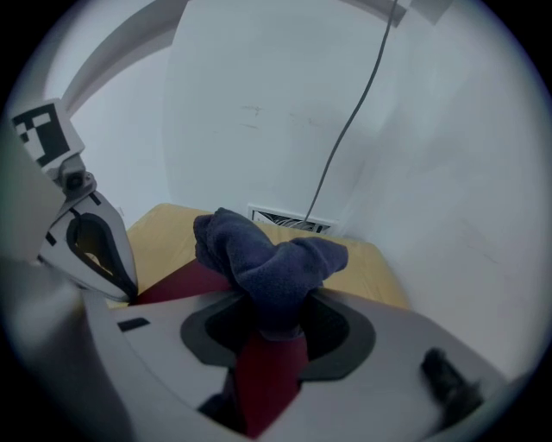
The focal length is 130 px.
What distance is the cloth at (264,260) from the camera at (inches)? 4 inches
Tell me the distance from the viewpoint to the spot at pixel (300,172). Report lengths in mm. 373 millimeters
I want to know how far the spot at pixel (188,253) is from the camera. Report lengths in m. 0.19 meters
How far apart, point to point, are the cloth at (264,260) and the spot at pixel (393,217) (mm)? 391 millimeters
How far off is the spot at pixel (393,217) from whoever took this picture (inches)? 11 inches
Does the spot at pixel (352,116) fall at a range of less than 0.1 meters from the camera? no
